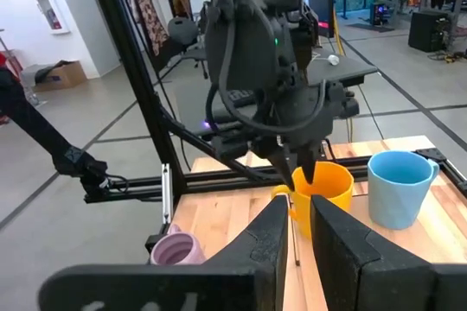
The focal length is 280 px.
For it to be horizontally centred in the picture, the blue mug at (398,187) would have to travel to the left.
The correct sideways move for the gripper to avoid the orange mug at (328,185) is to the left.
